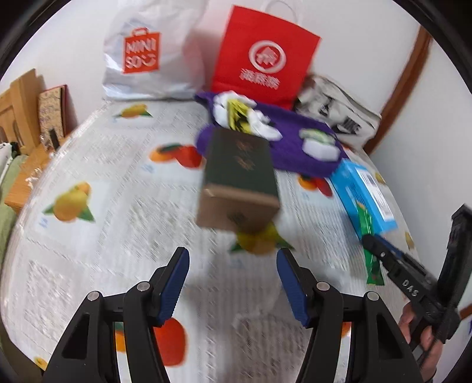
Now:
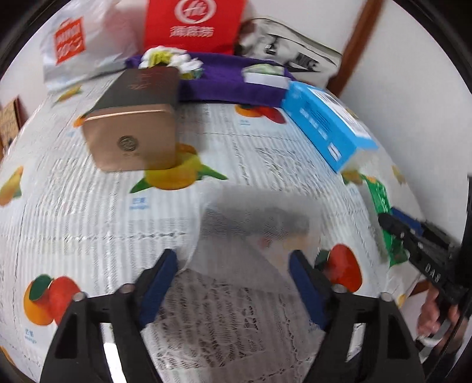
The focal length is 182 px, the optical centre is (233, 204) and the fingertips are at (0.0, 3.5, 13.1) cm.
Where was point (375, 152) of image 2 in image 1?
[394, 230]
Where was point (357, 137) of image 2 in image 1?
[384, 222]
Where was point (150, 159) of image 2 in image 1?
[244, 227]
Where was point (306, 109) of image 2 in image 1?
[351, 189]
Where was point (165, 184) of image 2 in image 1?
[253, 249]
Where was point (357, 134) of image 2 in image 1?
[385, 218]
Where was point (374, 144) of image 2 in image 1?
[395, 223]
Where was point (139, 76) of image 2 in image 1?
[239, 146]
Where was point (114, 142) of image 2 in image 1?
[225, 213]
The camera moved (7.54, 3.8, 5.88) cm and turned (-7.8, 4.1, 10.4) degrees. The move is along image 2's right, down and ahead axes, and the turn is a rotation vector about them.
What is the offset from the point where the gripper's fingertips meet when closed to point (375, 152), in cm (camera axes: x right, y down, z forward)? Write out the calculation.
Same point in image 1: (394, 230)
Lens distortion: too large to triangulate
Depth by eye ≈ 20.2 cm
Right of the camera ≈ 21.4 cm
Down from the camera ≈ -7.8 cm
From the fingertips = (right, down, depth) − fingertips = (21.4, -7.8, 20.2) − (0.0, 3.5, 13.1) = (21.4, -11.3, 7.1) cm
Between the fingers? no
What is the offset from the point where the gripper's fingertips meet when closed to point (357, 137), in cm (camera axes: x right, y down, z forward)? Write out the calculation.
Same point in image 1: (384, 222)
Lens distortion: too large to triangulate
Depth by eye ≈ 18.1 cm
Right of the camera ≈ 15.9 cm
Down from the camera ≈ -8.6 cm
From the fingertips = (right, down, depth) − fingertips = (15.9, -8.6, 18.1) − (0.0, 3.5, 13.1) = (15.9, -12.1, 5.0) cm
Between the fingers? no
